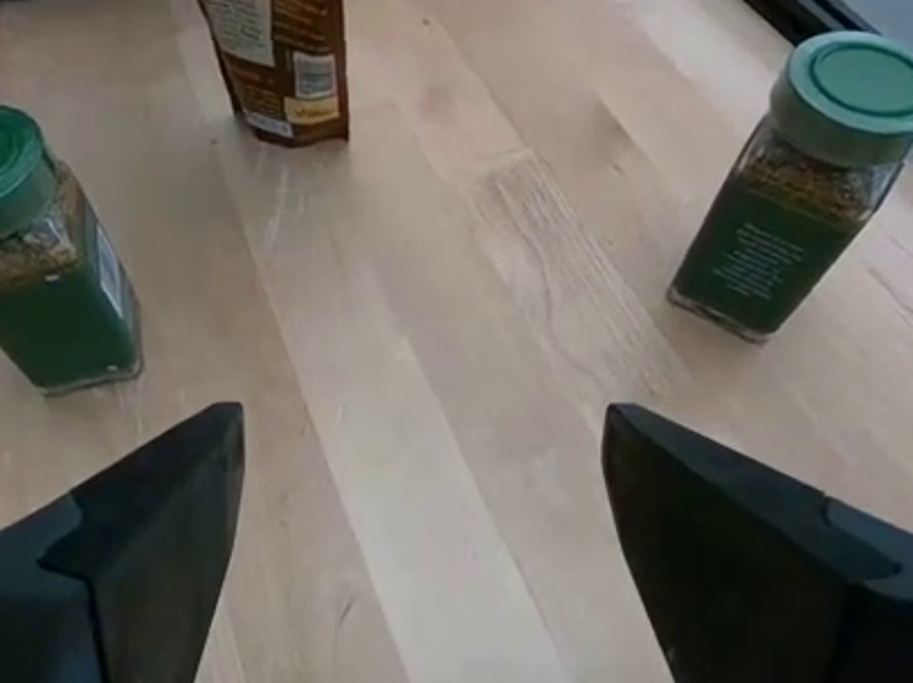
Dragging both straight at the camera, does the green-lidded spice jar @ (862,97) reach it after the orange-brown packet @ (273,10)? no
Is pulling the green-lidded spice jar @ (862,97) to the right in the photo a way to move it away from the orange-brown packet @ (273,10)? yes
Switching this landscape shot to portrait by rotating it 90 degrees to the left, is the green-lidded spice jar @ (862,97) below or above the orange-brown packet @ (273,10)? above
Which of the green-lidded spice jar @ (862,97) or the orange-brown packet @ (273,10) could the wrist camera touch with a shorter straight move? the green-lidded spice jar
